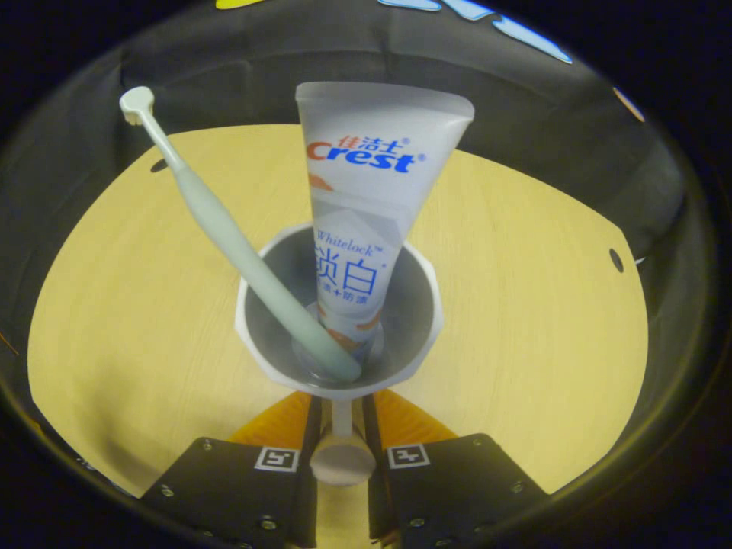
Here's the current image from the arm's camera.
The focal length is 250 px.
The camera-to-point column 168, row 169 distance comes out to eleven inches.
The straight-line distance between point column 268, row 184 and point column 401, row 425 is eleven inches.
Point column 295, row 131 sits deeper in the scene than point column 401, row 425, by ten inches.
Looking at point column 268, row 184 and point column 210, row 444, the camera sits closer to point column 210, row 444.
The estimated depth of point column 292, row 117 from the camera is seventeen inches.
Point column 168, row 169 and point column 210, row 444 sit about seventeen inches from each other.
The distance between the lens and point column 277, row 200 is nine inches.
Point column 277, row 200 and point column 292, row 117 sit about fourteen inches from each other.
